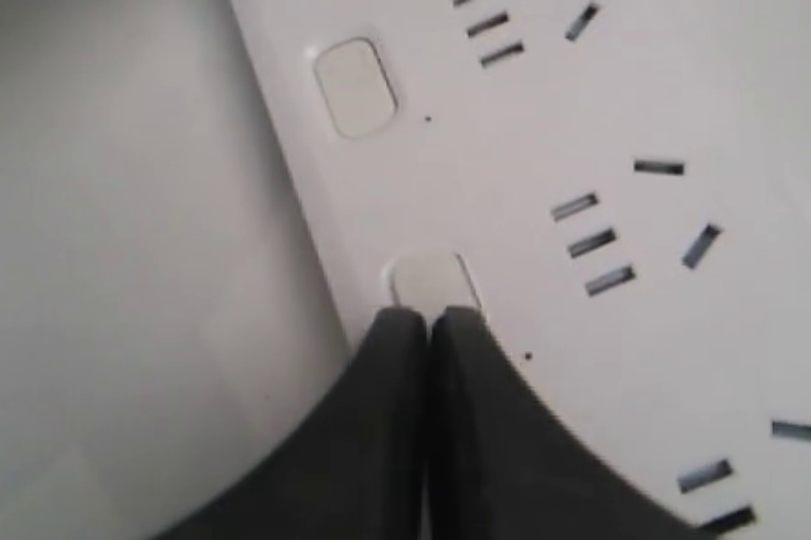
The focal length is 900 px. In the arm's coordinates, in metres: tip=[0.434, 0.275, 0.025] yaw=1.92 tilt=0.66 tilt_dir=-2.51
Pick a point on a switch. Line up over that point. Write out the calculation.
Switch: at (436, 277)
Where the gripper would land: (471, 420)
Error right in the picture ≈ -0.003 m
Error up in the picture ≈ 0.022 m
Picture right, in the arm's axes = (cos(yaw), sin(yaw)) = (cos(1.92), sin(1.92)) = (-0.342, 0.940)
Picture up, in the arm's axes = (-sin(yaw), cos(yaw)) = (-0.940, -0.342)
Move = error right × picture right + error up × picture up = -0.003 × (-0.342, 0.940) + 0.022 × (-0.940, -0.342) = (-0.020, -0.010) m
Goal = tip + move = (0.434, 0.275) + (-0.020, -0.010) = (0.414, 0.265) m
Distance to move = √((-0.020)² + (-0.010)²) = 0.022 m
Already lined up (within 0.02 m)? 0.022 ≥ 0.02, so no
